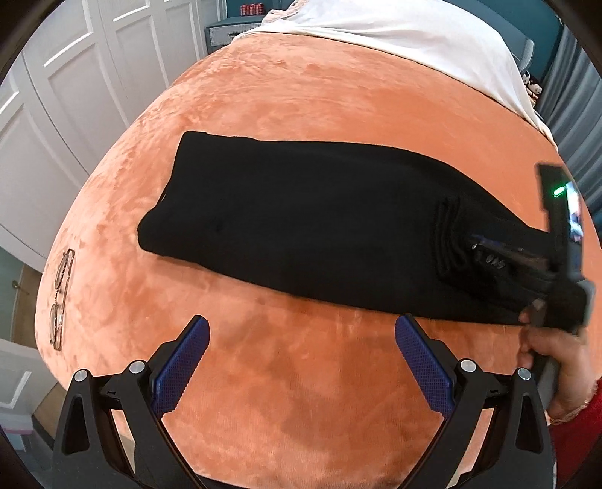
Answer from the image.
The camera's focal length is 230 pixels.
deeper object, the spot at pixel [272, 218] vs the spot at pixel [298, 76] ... The spot at pixel [298, 76]
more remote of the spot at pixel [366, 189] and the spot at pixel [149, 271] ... The spot at pixel [366, 189]
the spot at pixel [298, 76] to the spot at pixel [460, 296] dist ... 19.3 inches
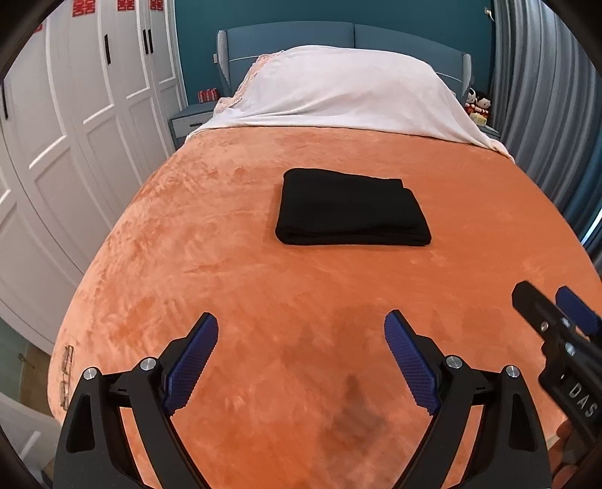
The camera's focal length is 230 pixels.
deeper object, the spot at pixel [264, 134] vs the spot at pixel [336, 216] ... The spot at pixel [264, 134]
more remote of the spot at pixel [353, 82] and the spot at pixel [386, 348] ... The spot at pixel [353, 82]
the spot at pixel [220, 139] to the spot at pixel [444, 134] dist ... 38.3 inches
